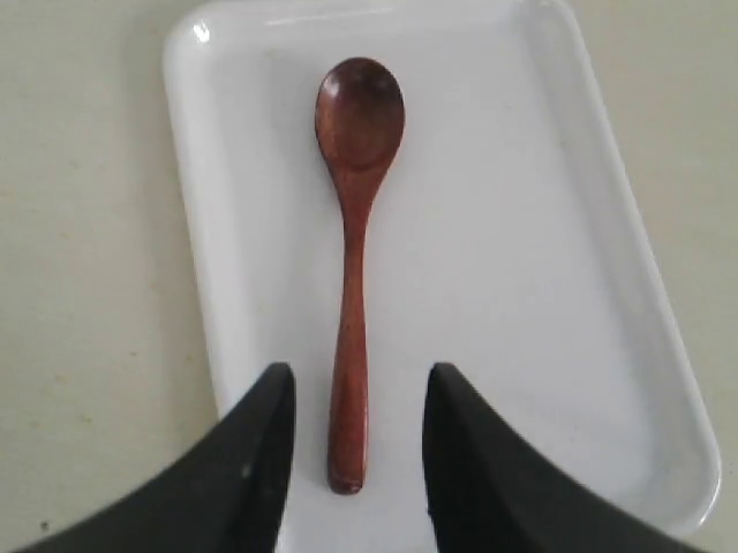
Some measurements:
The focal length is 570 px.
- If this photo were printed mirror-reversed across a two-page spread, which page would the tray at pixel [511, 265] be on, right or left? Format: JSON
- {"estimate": "left"}
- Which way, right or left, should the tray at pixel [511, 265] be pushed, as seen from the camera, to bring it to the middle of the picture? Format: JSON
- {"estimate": "left"}
